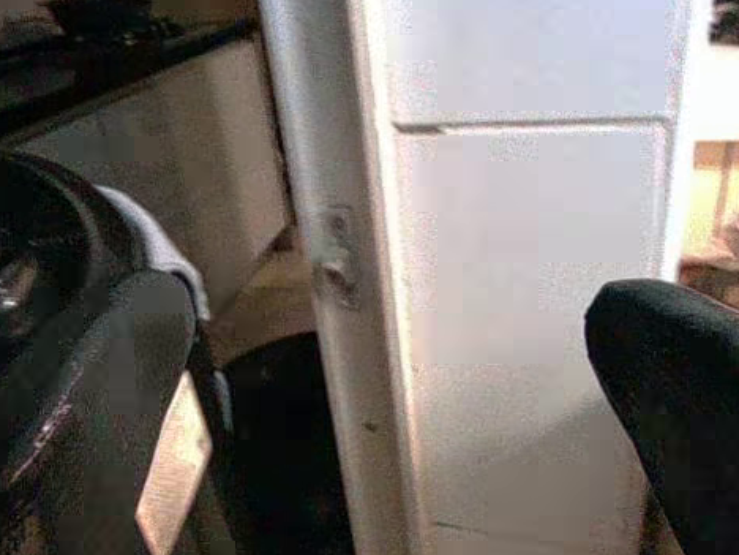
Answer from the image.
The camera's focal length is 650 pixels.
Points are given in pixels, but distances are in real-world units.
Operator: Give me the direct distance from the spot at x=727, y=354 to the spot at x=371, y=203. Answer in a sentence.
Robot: A string stretched from the spot at x=727, y=354 to the spot at x=371, y=203 would measure 24.4 centimetres.
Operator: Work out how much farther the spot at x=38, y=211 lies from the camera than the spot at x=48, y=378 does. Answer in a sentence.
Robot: Along the optical axis, the spot at x=38, y=211 is offset behind the spot at x=48, y=378 by 18.1 centimetres.
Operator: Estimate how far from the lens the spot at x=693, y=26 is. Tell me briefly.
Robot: The spot at x=693, y=26 sits 24.2 centimetres from the camera.
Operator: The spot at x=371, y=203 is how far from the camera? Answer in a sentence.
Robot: From the lens, the spot at x=371, y=203 is about 30.8 centimetres away.
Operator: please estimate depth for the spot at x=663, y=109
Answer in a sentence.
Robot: The spot at x=663, y=109 appears at a camera distance of 26.1 centimetres.
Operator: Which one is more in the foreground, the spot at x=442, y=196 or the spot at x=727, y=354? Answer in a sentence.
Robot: For the spot at x=442, y=196 versus the spot at x=727, y=354, closer to the camera is the spot at x=727, y=354.
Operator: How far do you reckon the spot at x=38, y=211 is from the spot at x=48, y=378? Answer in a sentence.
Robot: From the spot at x=38, y=211 to the spot at x=48, y=378 it is 20.9 centimetres.
